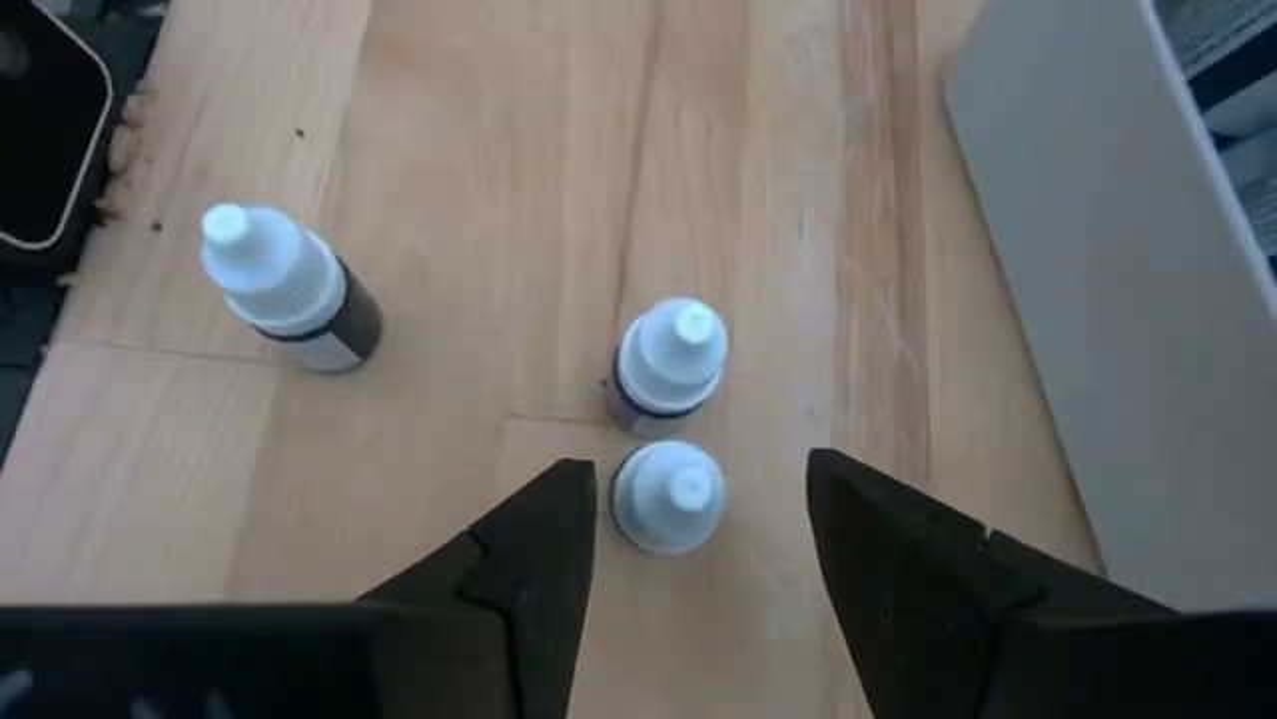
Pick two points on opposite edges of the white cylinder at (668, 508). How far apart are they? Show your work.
Physical span ≈ 1.7 cm
Endpoints: (668, 442), (668, 554)
Span in the image = 554 - 442 = 112 px
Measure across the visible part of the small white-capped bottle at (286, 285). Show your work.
Physical span ≈ 1.8 cm
Endpoints: (253, 327), (322, 241)
Span in the image = √((322 - 253)² + (327 - 241)²) = 110 px
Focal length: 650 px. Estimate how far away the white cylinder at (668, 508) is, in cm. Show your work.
Distance from the camera = focal length · physical span / span in the image = 650 · 1.7 / 112 = 9.9 cm
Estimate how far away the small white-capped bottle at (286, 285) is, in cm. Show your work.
Distance from the camera = focal length · physical span / span in the image = 650 · 1.8 / 110 = 10.6 cm
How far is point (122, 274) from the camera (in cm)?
13.1
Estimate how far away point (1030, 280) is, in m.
0.144
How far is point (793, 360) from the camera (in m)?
0.145
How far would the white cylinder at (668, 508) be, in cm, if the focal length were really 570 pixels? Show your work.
Distance from the camera = focal length · physical span / span in the image = 570 · 1.7 / 112 = 8.7 cm
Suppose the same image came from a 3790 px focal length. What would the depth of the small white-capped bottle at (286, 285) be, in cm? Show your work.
Distance from the camera = focal length · physical span / span in the image = 3790 · 1.8 / 110 = 62.0 cm
